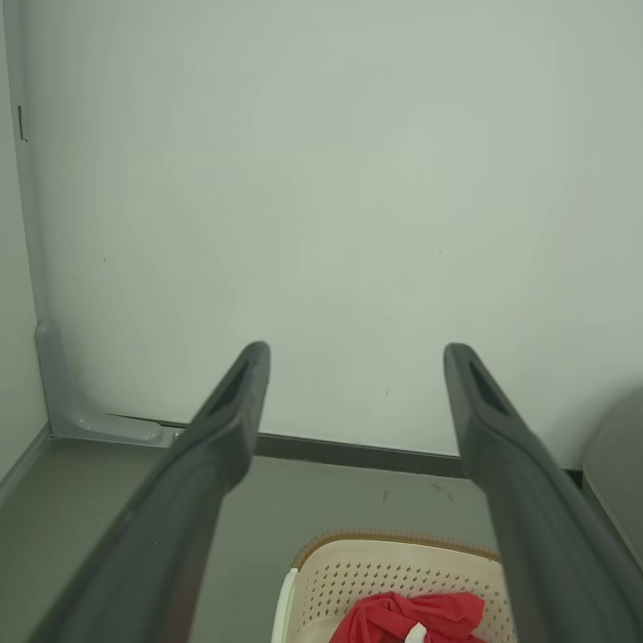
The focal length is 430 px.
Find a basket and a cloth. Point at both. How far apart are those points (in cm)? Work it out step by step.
Basket: at (354, 565), depth ≈ 51.4 cm
Cloth: at (386, 614), depth ≈ 50.9 cm
Difference in the image plane ≈ 7.0 cm
Depth difference = 51.4 - 50.9 = 0.5 cm
Straight-line distance = sqrt(difference in the image plane^2 + depth difference^2) = sqrt(7.0^2 + 0.5^2) = 7.0 cm
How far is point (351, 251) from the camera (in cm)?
59.2
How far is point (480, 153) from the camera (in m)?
0.536
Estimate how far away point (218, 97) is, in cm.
49.4
